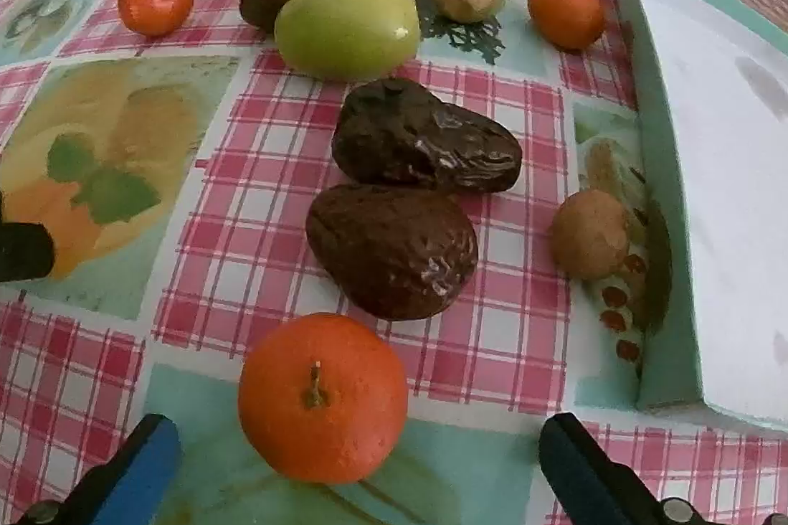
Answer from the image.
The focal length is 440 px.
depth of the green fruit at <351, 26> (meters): 0.121
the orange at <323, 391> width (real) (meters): 0.036
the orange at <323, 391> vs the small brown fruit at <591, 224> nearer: orange
